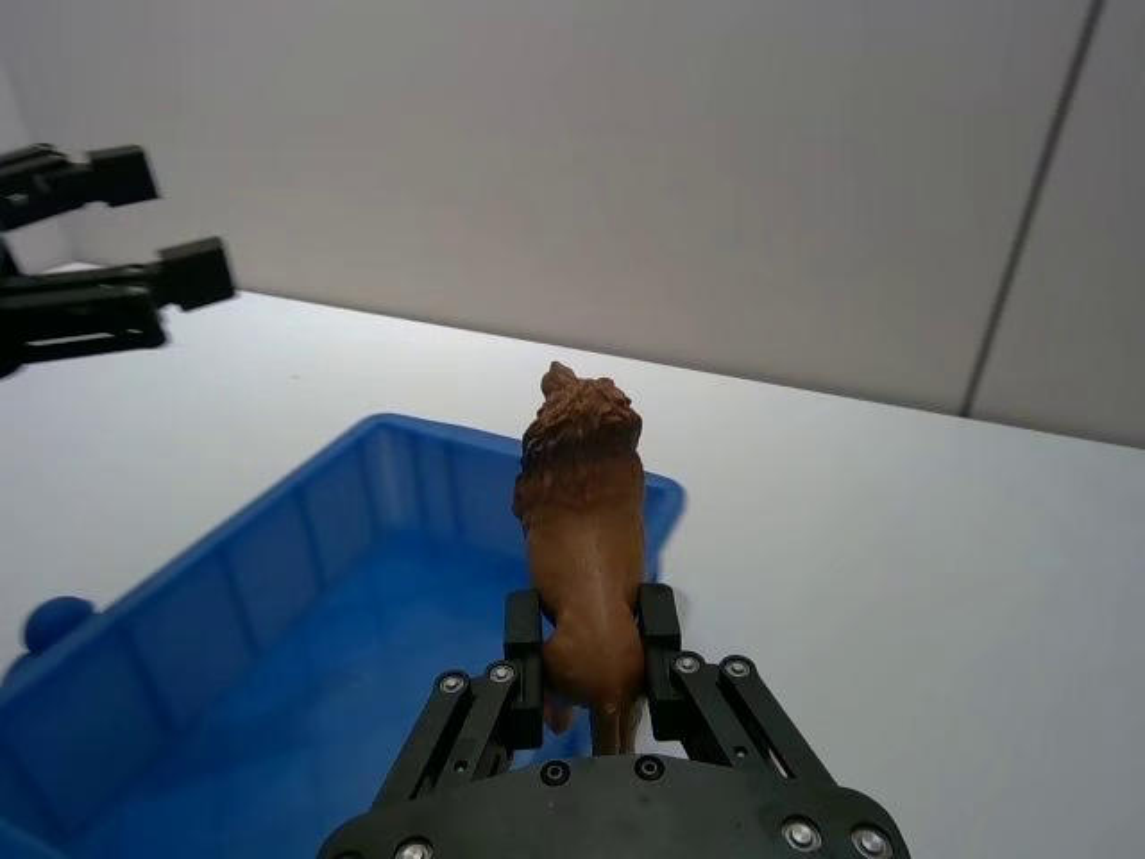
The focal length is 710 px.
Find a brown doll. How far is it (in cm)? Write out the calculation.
Location: (576, 519)
Edges: (579, 376), (579, 702)
Apparent span = 702 - 376 = 326 px
Real span ~ 7.5 cm
Depth = focal length * real span / apparent span = 710 * 7.5 / 326 = 16.3 cm
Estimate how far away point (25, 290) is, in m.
0.194
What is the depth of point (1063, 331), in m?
0.470
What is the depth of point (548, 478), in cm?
16.7
